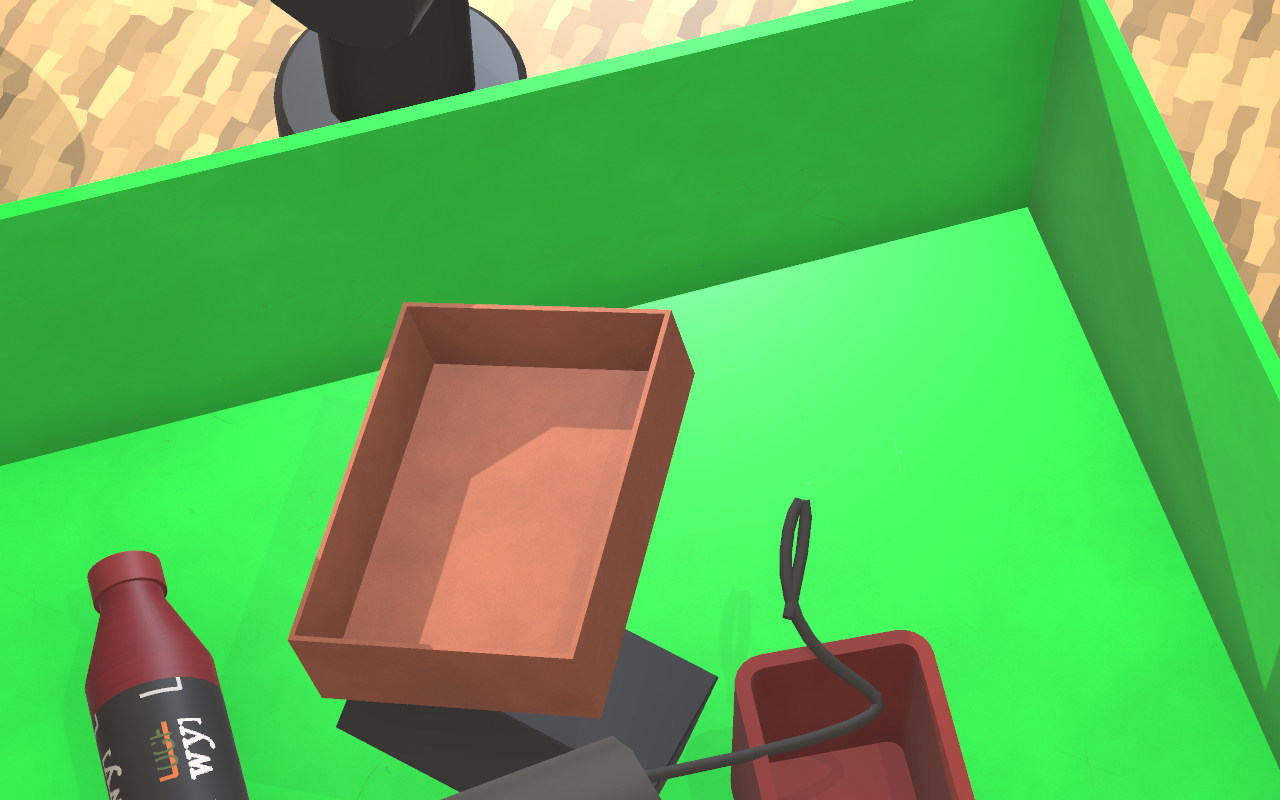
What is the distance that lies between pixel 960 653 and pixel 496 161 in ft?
0.90

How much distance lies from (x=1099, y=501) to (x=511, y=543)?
27.4cm

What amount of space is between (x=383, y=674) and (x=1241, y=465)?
337mm

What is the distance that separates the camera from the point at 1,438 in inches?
51.44

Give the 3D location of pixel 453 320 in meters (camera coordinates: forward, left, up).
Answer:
(1.217, 0.072, 0.031)

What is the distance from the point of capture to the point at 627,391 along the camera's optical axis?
121.1 centimetres

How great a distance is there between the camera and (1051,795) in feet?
4.07

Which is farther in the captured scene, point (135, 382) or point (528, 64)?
point (528, 64)

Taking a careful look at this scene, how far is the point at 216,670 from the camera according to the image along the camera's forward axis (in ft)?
4.17

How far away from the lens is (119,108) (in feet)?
4.68

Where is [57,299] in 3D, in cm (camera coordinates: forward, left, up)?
(123.8, 23.0, 4.0)

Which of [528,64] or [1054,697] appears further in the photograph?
[528,64]

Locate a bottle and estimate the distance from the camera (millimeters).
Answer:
(155,692), 1208 millimeters

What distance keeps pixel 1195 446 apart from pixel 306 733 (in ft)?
1.22

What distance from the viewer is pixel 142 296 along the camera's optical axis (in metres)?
1.25

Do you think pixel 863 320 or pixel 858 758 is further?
pixel 863 320

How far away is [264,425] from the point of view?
1.33 m

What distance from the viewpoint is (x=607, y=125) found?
1249mm
